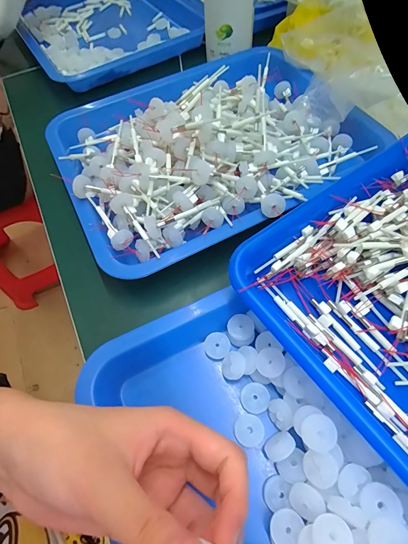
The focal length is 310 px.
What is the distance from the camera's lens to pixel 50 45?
517mm

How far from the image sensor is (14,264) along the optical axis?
126.7cm

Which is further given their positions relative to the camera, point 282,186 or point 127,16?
point 127,16

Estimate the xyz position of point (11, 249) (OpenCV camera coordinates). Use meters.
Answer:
(-0.786, -0.091, 1.284)

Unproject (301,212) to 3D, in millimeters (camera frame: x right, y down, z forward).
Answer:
(77, -47, 247)

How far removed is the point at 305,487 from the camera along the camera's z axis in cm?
19.5

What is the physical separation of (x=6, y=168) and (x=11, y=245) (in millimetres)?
702

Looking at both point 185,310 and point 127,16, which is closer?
point 185,310

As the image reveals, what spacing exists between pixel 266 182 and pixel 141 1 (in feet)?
1.813

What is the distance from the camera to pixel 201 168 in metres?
0.279

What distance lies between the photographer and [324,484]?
7.47 inches

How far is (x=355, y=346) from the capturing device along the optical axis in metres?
0.214

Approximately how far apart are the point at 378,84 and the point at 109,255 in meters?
0.297

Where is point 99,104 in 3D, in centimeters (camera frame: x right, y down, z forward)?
(-13.1, -21.1, 39.5)

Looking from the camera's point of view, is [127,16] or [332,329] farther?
[127,16]

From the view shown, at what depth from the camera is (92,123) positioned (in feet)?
1.280

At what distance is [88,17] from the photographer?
0.582 meters

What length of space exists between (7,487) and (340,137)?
1.364ft

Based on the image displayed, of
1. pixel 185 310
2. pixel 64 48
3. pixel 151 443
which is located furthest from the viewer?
pixel 64 48

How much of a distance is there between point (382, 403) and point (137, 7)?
0.739 metres

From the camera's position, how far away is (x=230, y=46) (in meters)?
0.435

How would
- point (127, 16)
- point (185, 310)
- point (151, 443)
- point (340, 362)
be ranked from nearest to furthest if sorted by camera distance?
point (151, 443) < point (340, 362) < point (185, 310) < point (127, 16)

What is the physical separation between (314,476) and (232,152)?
0.267 metres
